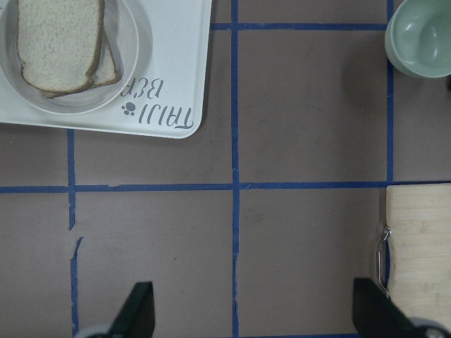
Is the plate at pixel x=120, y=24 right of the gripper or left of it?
left
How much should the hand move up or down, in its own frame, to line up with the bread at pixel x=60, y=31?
up 20.8 centimeters
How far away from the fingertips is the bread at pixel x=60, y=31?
42.8 centimeters
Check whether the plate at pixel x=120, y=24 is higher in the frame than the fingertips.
yes
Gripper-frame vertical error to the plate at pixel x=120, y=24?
up 23.2 centimeters
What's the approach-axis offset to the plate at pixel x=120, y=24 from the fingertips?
34.4 centimeters
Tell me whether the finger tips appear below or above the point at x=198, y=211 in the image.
below
